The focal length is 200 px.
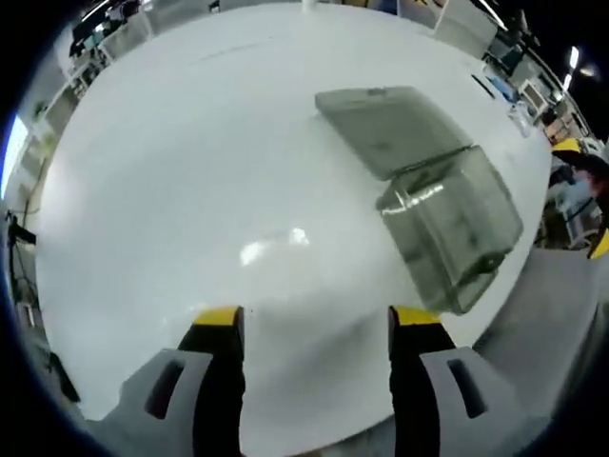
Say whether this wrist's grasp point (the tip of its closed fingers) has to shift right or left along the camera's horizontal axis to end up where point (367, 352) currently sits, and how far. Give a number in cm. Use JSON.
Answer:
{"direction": "right", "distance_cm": 4.7}

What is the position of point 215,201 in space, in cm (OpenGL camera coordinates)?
(-8.4, 1.8, -16.1)

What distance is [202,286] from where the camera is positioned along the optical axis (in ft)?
0.452

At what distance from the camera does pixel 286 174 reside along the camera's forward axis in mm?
176

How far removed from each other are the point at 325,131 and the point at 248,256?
145 mm

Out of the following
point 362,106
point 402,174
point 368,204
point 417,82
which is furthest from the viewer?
point 417,82

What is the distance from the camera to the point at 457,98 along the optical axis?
0.933ft

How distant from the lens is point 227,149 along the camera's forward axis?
179 mm

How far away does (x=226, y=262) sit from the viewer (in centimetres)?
14.7

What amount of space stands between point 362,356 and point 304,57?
40.4 centimetres

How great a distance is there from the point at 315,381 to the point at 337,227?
0.424 feet

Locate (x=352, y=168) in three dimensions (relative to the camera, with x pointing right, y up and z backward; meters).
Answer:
(0.038, 0.052, -0.186)

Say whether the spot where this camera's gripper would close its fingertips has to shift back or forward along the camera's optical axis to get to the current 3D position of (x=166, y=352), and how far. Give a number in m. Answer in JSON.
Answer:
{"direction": "back", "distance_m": 0.074}

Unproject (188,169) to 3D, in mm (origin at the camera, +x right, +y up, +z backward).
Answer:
(-122, 52, -168)

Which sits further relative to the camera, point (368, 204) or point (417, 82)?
point (417, 82)

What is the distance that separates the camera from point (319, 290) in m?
0.147

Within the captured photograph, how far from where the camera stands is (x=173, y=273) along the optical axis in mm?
137

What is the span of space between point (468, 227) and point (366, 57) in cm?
34.3

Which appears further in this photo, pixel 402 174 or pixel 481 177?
pixel 481 177

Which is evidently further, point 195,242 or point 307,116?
point 307,116

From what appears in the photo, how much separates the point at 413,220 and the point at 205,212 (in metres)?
0.165

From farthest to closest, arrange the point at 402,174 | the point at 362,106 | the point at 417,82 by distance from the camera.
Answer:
the point at 417,82, the point at 362,106, the point at 402,174

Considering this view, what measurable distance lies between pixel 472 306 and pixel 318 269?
0.127 meters

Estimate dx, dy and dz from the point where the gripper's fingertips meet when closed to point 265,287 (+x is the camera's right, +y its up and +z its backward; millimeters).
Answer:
(-33, 2, -20)

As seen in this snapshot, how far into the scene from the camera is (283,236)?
6.22 inches

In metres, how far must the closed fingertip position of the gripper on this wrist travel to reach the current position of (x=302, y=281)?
0.026

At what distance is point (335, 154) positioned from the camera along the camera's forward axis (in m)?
0.189
